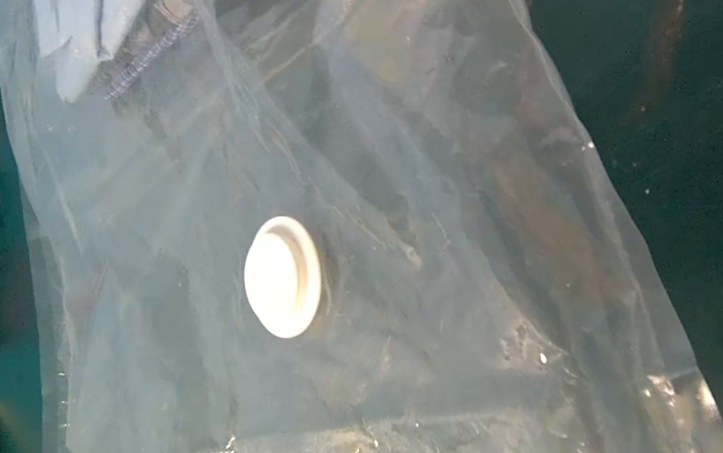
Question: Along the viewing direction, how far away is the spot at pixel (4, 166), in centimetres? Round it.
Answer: 63

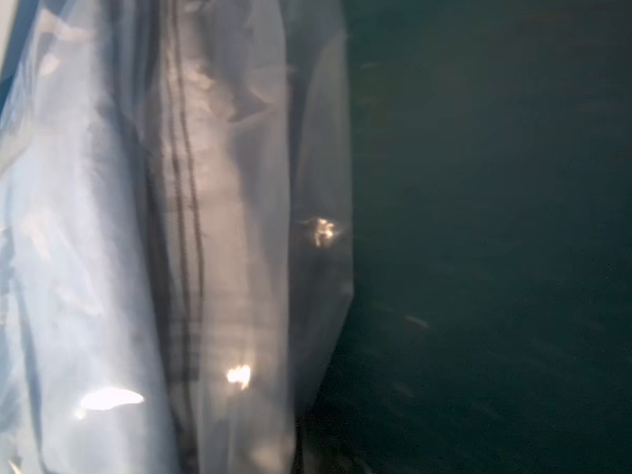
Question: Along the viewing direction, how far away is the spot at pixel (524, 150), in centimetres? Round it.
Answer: 7

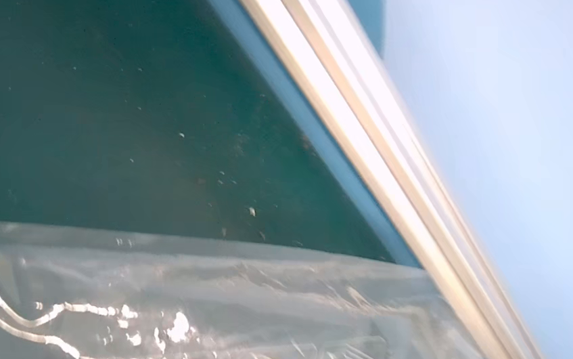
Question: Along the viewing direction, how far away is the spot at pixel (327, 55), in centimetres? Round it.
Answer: 26

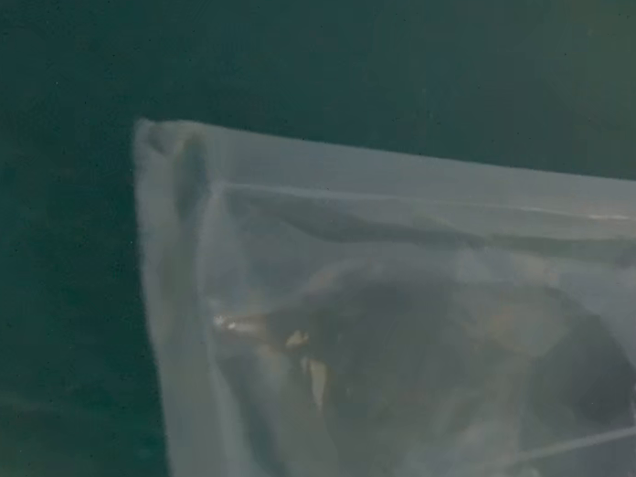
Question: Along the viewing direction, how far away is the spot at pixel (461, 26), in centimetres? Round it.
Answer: 13

